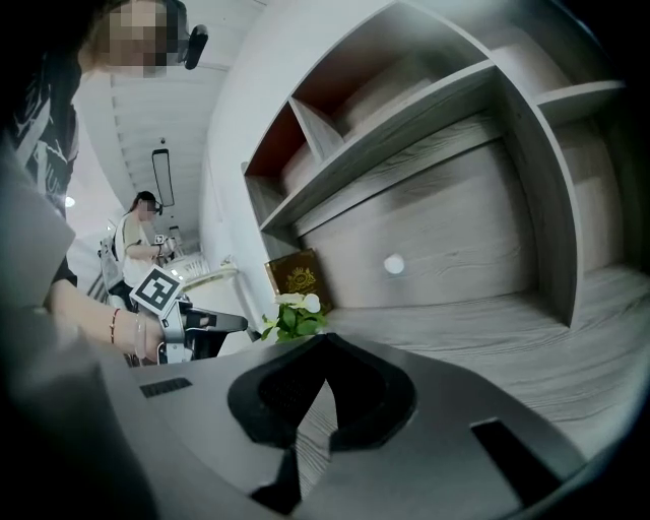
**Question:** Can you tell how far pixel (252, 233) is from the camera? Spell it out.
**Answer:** eighty-six centimetres

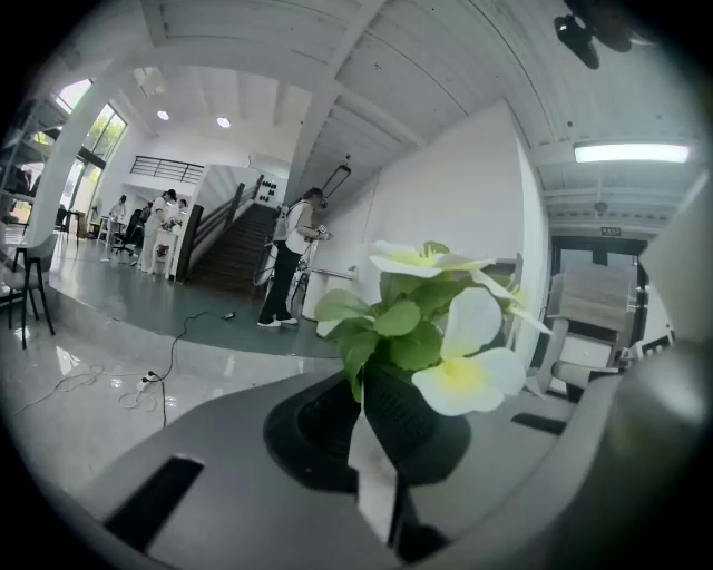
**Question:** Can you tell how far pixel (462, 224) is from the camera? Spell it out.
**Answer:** one hundred eight centimetres

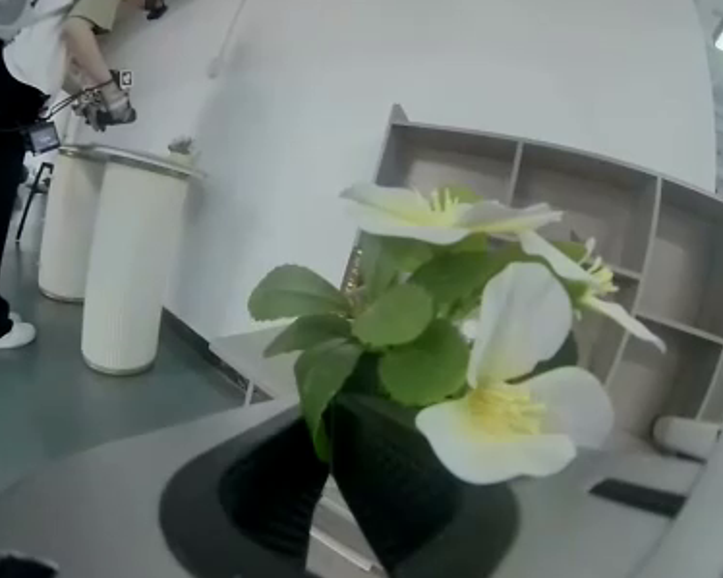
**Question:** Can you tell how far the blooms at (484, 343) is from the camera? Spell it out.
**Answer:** nine centimetres

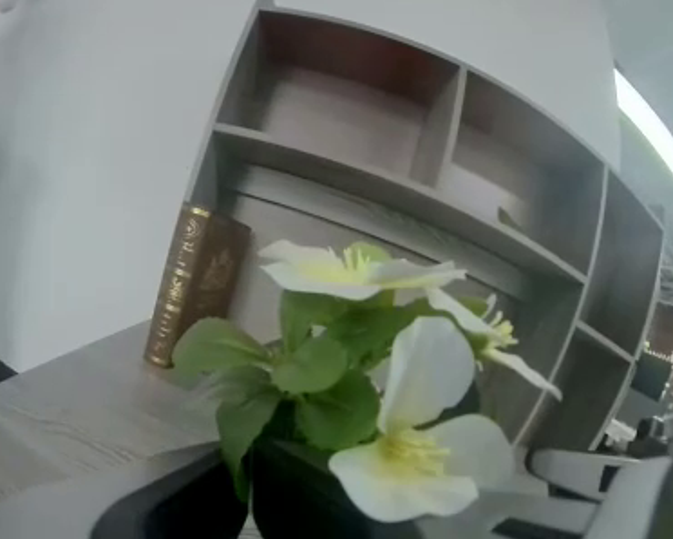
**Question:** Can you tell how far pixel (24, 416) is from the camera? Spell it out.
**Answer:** eleven centimetres

